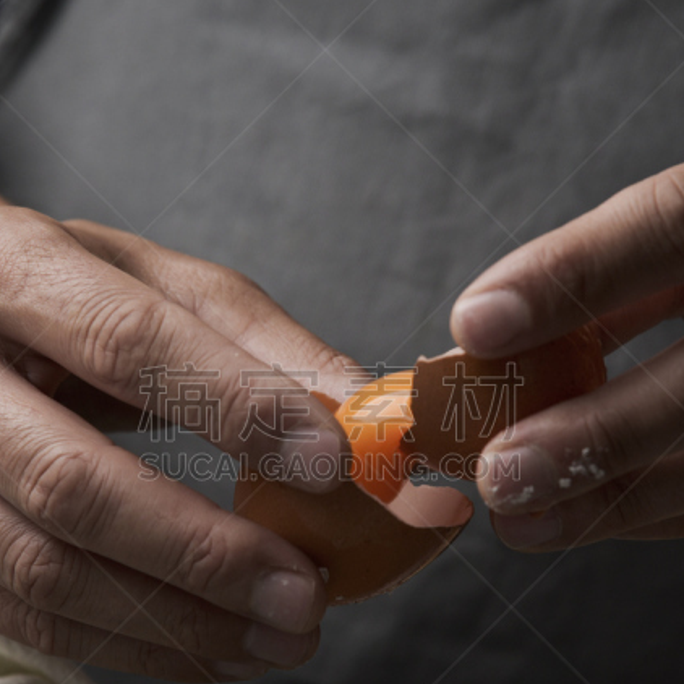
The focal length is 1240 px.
Input: How much distance separates the camera from the egg yolk? A rough figure will do.
Output: About 252 millimeters
Input: 500 millimeters — is the cracked eggshell at (495, 396) closer than that to the camera? (Y/N)
Output: Y
Input: what is distance of point (226, 427) to the camera
A rough figure will do.
Output: About 237 millimeters
Input: Tell me how far into the scene point (487, 341) sits, measured from the camera. A rough figure will do.
Output: About 225 millimeters
Input: Along the viewing direction, how far away is point (59, 585)? A rough figure will do.
Output: About 253 millimeters
